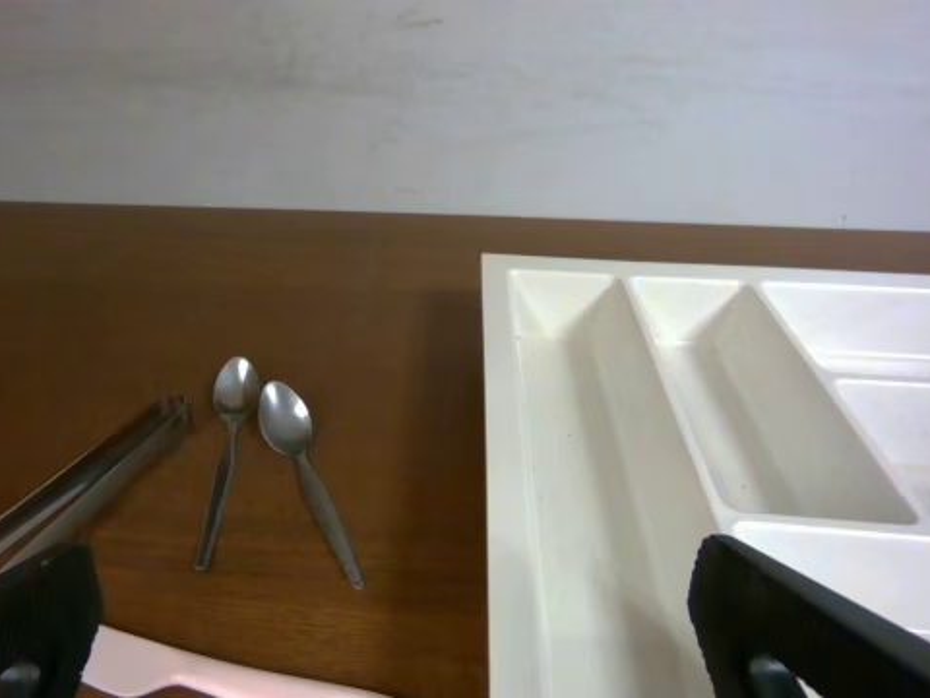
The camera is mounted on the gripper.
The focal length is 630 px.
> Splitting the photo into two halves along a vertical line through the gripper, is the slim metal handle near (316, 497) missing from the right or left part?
Right.
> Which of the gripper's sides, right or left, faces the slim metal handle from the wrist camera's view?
Left.
